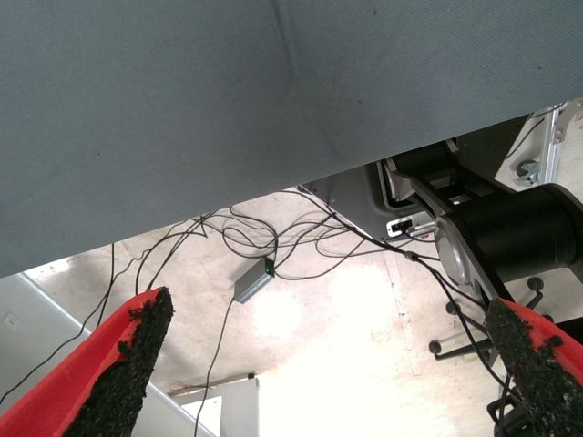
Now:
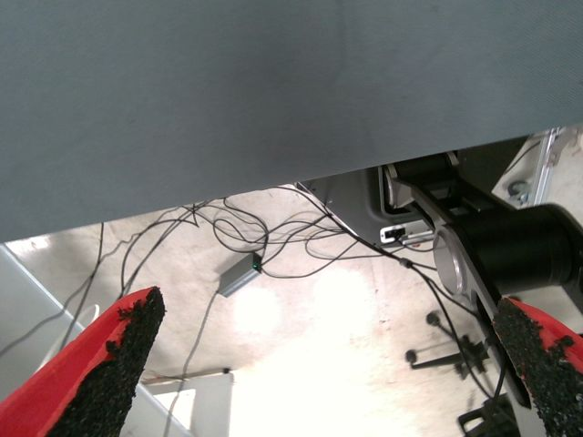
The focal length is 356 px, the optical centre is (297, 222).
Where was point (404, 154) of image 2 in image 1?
[369, 156]
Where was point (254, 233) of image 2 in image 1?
[263, 238]
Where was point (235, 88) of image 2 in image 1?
[190, 112]
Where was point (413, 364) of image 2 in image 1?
[437, 355]
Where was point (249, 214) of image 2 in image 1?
[256, 220]
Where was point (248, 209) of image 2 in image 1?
[255, 215]
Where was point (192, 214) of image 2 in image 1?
[200, 225]
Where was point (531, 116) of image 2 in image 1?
[493, 105]
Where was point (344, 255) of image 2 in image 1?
[356, 251]
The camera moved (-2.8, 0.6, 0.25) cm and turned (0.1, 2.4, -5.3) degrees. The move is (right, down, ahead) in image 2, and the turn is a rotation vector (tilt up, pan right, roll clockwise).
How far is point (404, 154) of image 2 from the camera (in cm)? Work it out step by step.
In image 1: (369, 156)
Lens distortion: small
With the camera's turn undone = (369, 156) rotated by (-0.1, -2.4, 5.3) degrees = (359, 163)
Shift in x = 359 − 404 = -45 px
Pixels from centre = 359 − 297 = 62 px
Depth = (focal length × move right − pixels from centre × move ahead) ÷ shift = (356 × (-2.8) − 62 × 0.25) ÷ (-45) = (-996.8 − 15.5) ÷ (-45) = -1012.3 ÷ (-45) = 22.5 cm
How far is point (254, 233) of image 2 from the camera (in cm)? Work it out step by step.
In image 1: (263, 238)
Lens distortion: small
With the camera's turn undone = (263, 238) rotated by (-0.1, -2.4, 5.3) degrees = (247, 235)
Shift in x = 247 − 254 = -7 px, too small to triangulate
Depth ≈ 136.9 cm
